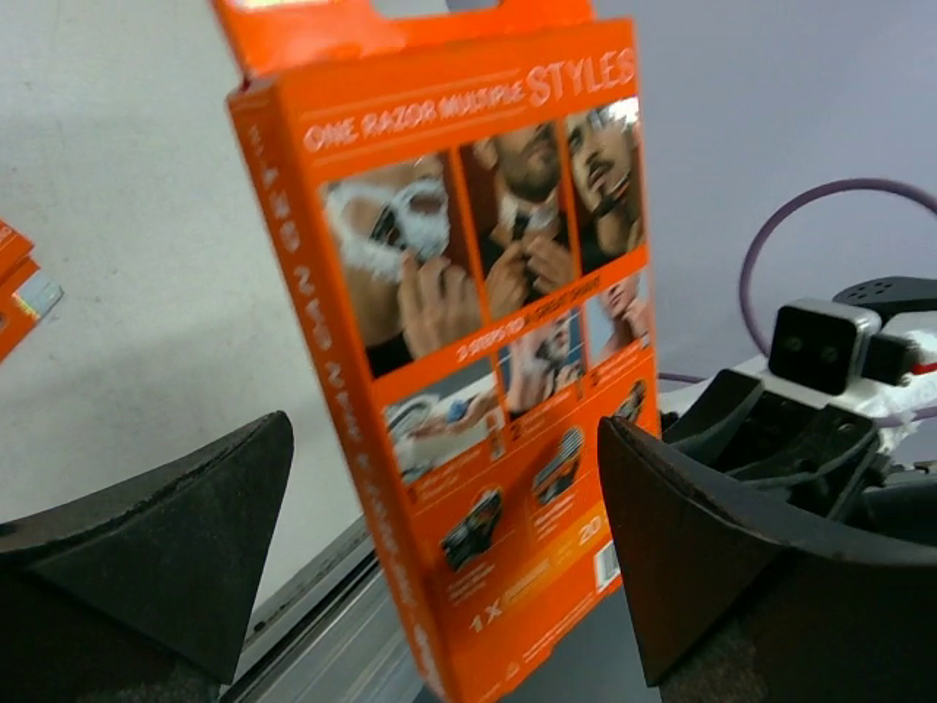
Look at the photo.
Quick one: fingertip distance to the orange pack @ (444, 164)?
Approx. 6.4 cm
